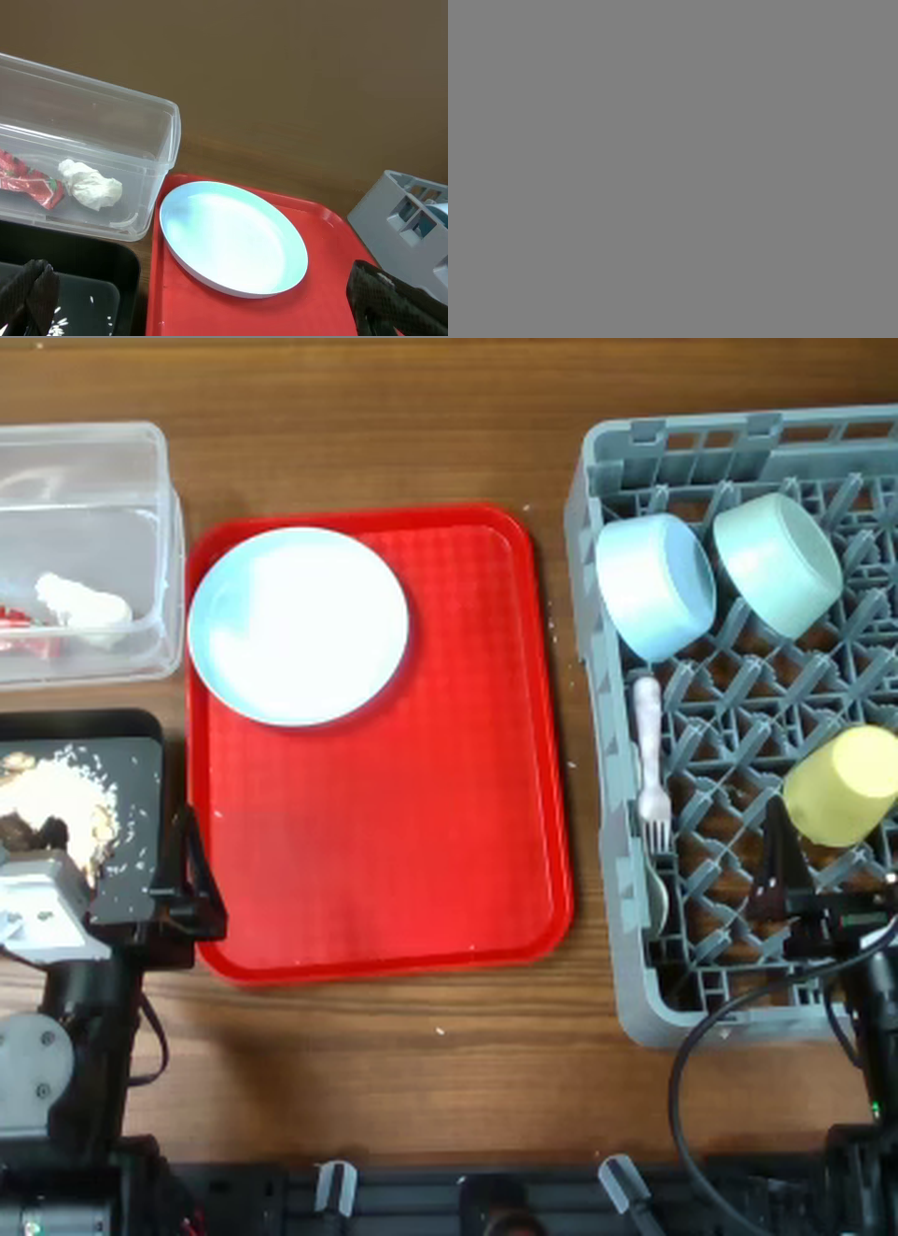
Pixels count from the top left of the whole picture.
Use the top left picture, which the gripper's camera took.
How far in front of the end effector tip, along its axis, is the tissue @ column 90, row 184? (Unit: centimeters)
18.9 cm

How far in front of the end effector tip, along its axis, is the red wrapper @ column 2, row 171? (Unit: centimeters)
19.0 cm

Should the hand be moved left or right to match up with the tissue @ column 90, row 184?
left

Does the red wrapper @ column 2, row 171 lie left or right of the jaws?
left

